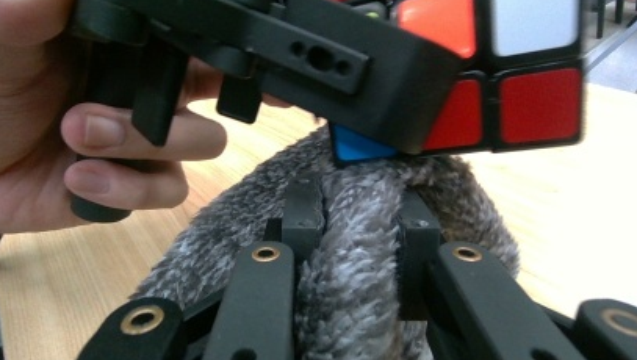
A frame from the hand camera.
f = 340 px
Query: Say whether point (529, 110) is located less than 50 mm from the camera that shot this. (yes/no)
Result: No.
Query: Can you tell me which is farther away, point (293, 207) or point (595, 329)?
Result: point (293, 207)
Query: Check which of point (473, 274) and point (579, 165) is farther from the camera.
Result: point (579, 165)
